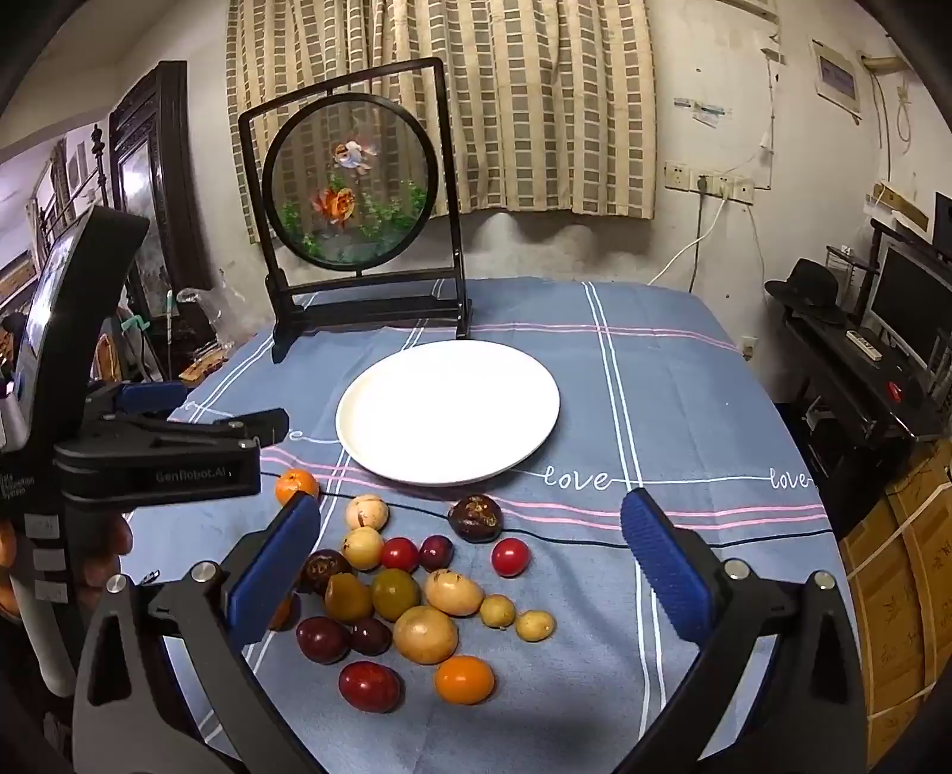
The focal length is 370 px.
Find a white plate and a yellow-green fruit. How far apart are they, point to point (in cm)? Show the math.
White plate: at (444, 412), depth ≈ 43.7 cm
Yellow-green fruit: at (394, 592), depth ≈ 23.8 cm
Offset across the image ≈ 12.6 cm
Depth offset = 43.7 − 23.8 = 19.9 cm
Straight-line distance = √(offset across the image² + depth offset²) = √(12.6² + 19.9²) = 23.6 cm
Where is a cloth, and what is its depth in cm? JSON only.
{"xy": [666, 406], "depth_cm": 39.4}
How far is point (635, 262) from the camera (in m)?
1.079
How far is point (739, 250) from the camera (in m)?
0.937
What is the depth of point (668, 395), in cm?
41.0
